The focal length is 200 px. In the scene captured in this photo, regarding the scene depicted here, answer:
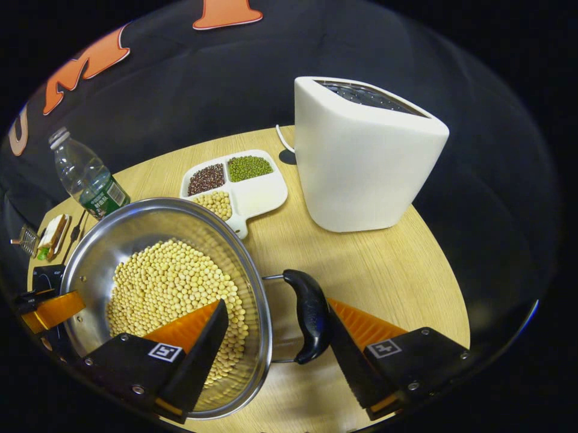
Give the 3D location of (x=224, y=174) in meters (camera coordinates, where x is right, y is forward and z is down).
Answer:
(-0.091, 0.274, -0.071)

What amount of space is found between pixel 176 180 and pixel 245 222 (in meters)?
0.181

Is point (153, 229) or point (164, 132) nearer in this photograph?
point (153, 229)

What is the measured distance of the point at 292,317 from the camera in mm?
151

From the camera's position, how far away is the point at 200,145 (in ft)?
1.216

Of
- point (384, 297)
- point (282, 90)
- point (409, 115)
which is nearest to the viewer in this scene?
point (409, 115)

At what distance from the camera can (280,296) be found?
6.49 inches

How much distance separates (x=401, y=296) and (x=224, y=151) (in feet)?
1.202

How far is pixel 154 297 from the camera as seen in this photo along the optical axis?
0.491ft

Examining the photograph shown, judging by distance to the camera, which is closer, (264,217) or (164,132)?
(264,217)

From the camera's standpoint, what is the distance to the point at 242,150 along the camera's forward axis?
13.15 inches

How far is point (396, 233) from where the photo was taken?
7.97 inches

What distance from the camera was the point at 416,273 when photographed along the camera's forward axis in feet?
0.551

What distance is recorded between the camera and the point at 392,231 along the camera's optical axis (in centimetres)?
20.4

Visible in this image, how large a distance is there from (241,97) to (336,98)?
1.116 ft

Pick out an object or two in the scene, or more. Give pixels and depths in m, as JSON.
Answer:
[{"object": "toaster", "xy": [359, 156], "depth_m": 0.128}, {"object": "divided tray", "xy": [236, 186], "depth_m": 0.249}]

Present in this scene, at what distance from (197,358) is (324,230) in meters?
0.178

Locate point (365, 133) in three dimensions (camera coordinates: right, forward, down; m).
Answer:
(0.050, 0.111, -0.061)
